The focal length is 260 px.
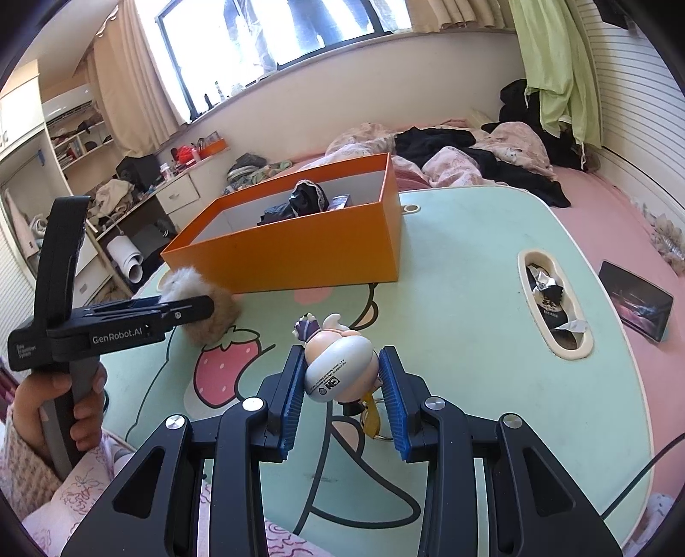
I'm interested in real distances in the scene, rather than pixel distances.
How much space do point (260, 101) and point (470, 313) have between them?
1.580 meters

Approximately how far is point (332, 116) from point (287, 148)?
0.337 m

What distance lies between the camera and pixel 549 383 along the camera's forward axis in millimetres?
102

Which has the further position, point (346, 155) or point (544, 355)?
point (346, 155)

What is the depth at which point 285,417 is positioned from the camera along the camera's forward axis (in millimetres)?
72

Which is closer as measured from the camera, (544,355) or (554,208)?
(544,355)

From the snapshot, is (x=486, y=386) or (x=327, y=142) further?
(x=327, y=142)

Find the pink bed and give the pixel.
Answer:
[621, 205]

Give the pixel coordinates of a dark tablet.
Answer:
[636,306]

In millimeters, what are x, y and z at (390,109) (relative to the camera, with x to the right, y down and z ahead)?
(250, -887, 1088)

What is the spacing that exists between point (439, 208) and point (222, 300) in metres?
0.235

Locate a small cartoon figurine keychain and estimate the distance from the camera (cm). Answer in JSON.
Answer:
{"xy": [338, 369], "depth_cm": 9.6}

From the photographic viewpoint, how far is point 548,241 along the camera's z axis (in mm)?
176

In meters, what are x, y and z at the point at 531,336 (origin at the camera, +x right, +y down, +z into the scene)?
(0.116, 0.030, 0.128)

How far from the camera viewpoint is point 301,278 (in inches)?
8.51

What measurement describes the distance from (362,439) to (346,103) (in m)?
1.428

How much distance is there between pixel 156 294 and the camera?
325 mm

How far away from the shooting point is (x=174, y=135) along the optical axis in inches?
51.21

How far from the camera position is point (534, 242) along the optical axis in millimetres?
182

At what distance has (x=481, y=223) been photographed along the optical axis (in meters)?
0.223
